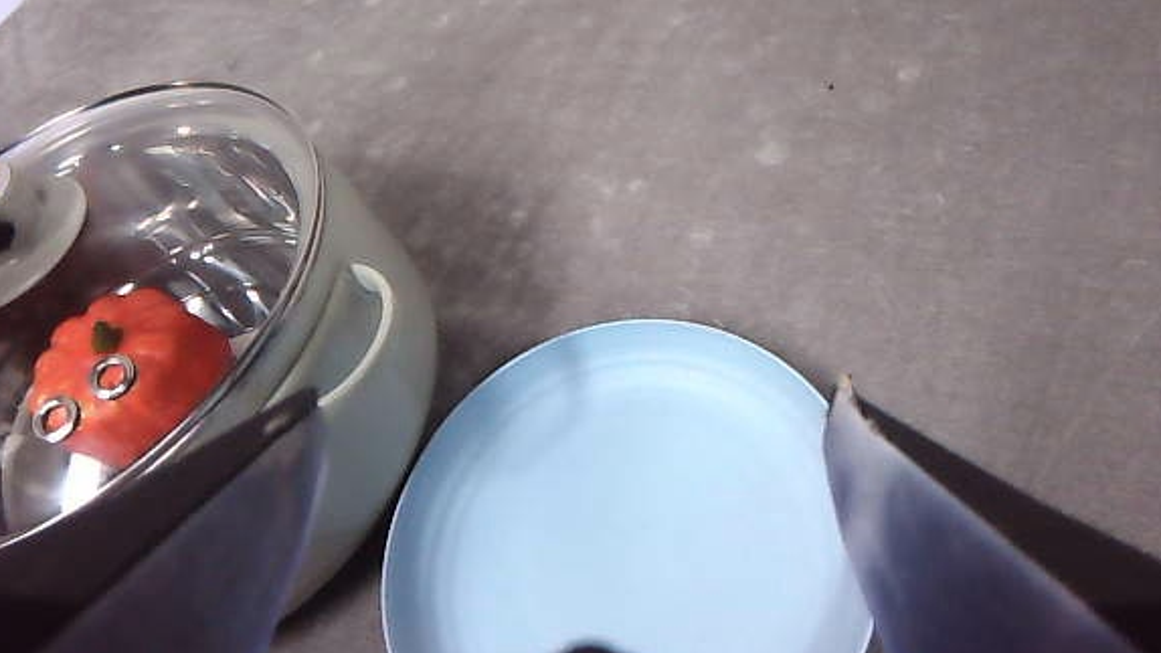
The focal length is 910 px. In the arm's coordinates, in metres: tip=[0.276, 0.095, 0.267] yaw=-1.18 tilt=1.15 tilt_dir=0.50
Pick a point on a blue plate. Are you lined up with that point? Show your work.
Blue plate: pixel (621, 496)
Where the gripper would land if lowered vertically: below the image
Error right in the image ≈ -0.038 m
Error up in the image ≈ 0.118 m
Image right, in the arm's axes = (cos(yaw), sin(yaw)) = (cos(-1.18), sin(-1.18)) = (0.381, -0.925)
Image up, in the arm's axes = (-sin(yaw), cos(yaw)) = (0.925, 0.381)
Move = error right × image right + error up × image up = -0.038 × (0.381, -0.925) + 0.118 × (0.925, 0.381) = (0.095, 0.080) m
Target = tip + move = (0.276, 0.095) + (0.095, 0.080) = (0.371, 0.175) m
Distance to move = √(0.095² + 0.080²) = 0.124 m
Lined up (within 0.02 m)? 0.124 ≥ 0.02, so no
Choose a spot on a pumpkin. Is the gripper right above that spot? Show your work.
Pumpkin: pixel (126, 368)
Where the gripper would land if lowered vertically: below the image
Error right in the image ≈ -0.227 m
Error up in the image ≈ 0.150 m
Image right, in the arm's axes = (cos(yaw), sin(yaw)) = (cos(-1.18), sin(-1.18)) = (0.381, -0.925)
Image up, in the arm's axes = (-sin(yaw), cos(yaw)) = (0.925, 0.381)
Move = error right × image right + error up × image up = -0.227 × (0.381, -0.925) + 0.150 × (0.925, 0.381) = (0.052, 0.267) m
Target = tip + move = (0.276, 0.095) + (0.052, 0.267) = (0.328, 0.362) m
Distance to move = √(0.052² + 0.267²) = 0.272 m
Lined up (within 0.02 m)? 0.272 ≥ 0.02, so no
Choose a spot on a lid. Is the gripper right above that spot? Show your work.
Lid: pixel (162, 207)
Where the gripper would land if lowered vertically: below the image
Error right in the image ≈ -0.257 m
Error up in the image ≈ 0.264 m
Image right, in the arm's axes = (cos(yaw), sin(yaw)) = (cos(-1.18), sin(-1.18)) = (0.381, -0.925)
Image up, in the arm's axes = (-sin(yaw), cos(yaw)) = (0.925, 0.381)
Move = error right × image right + error up × image up = -0.257 × (0.381, -0.925) + 0.264 × (0.925, 0.381) = (0.146, 0.338) m
Target = tip + move = (0.276, 0.095) + (0.146, 0.338) = (0.422, 0.433) m
Distance to move = √(0.146² + 0.338²) = 0.368 m
Lined up (within 0.02 m)? 0.368 ≥ 0.02, so no
